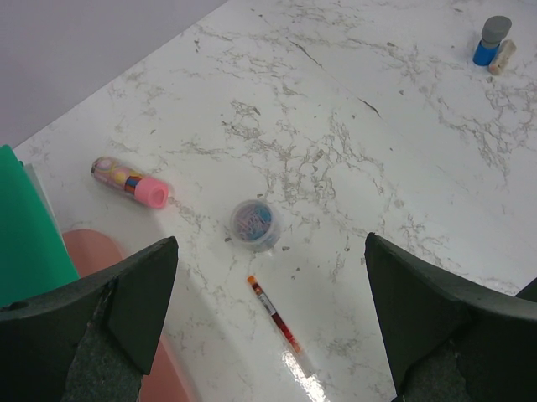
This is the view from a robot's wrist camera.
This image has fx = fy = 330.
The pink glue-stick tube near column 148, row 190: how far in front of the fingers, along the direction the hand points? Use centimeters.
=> Approx. 24 cm.
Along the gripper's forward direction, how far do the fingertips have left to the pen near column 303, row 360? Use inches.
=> Approx. 1 in.
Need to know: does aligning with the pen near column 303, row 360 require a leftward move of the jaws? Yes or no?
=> No.
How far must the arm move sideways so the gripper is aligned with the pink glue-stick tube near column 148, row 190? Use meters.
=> Left: 0.18 m.
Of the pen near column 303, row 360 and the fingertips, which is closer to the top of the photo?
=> The fingertips.
